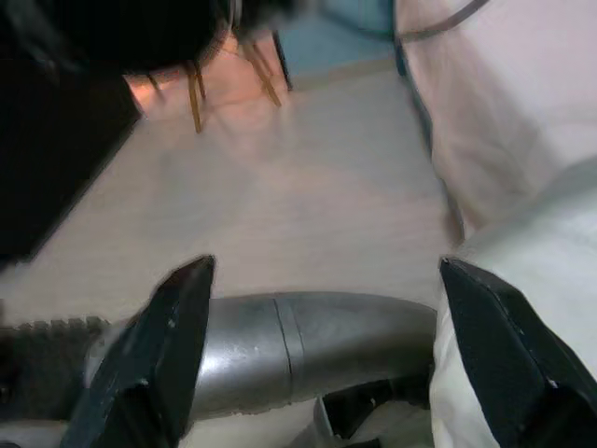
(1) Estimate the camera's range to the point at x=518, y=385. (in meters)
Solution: Its depth is about 0.073 m.
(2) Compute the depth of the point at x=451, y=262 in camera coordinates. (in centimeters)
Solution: 10.8 cm, roughly.
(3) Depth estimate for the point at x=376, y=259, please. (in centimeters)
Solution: It's roughly 89.0 cm from the lens.
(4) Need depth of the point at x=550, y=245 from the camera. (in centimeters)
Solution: Close to 18.9 cm.
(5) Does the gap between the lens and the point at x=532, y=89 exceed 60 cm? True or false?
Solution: False.
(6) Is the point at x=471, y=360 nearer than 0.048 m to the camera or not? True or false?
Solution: False.
